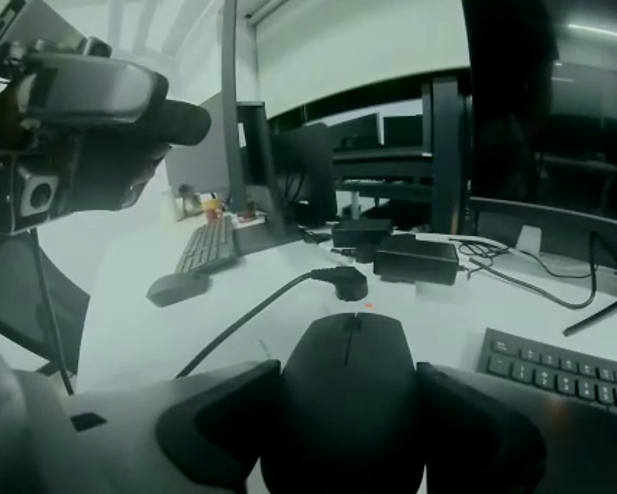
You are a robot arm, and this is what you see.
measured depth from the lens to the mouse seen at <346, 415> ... 73 mm
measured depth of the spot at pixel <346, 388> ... 87 mm
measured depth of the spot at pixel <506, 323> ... 165 mm
